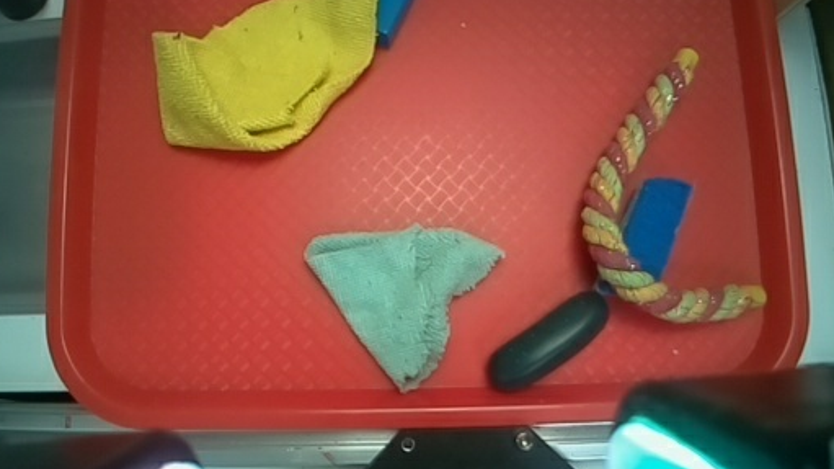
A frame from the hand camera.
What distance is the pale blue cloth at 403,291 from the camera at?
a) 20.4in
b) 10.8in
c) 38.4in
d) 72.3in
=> b
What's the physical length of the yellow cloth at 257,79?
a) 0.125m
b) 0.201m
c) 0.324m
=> a
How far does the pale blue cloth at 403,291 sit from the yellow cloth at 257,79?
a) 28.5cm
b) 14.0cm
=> b
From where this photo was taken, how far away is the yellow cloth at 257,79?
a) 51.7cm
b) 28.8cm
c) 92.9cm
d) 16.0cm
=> b
